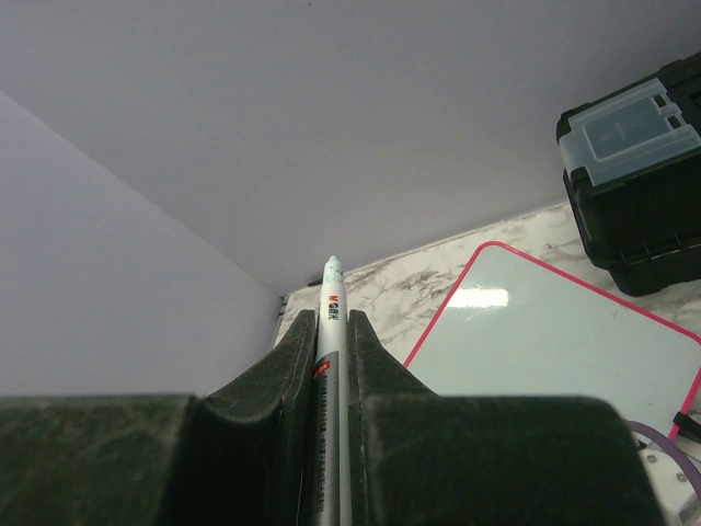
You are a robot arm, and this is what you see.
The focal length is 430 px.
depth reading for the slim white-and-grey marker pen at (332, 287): 15.3 centimetres.
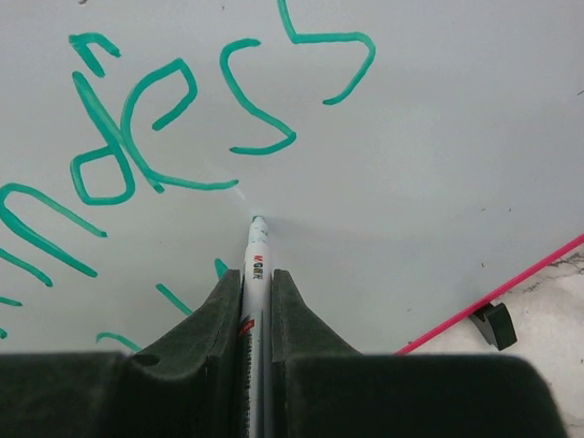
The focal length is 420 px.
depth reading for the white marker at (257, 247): 15.3 centimetres.
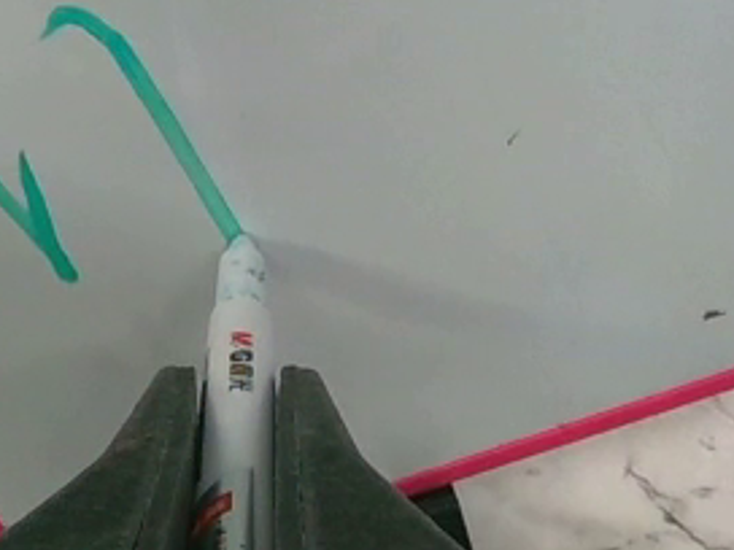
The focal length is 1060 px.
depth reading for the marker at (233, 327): 14.9 centimetres.
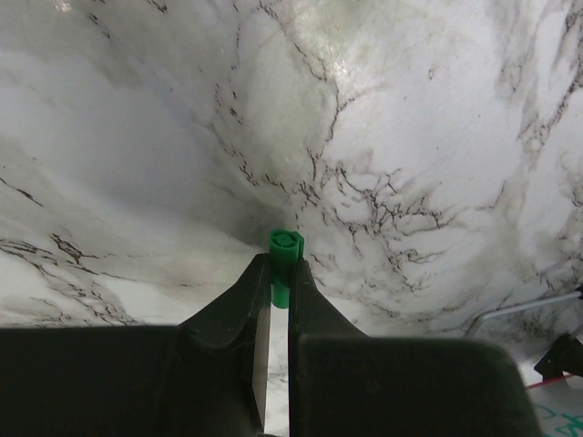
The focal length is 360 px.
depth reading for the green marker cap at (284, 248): 13.3 centimetres.
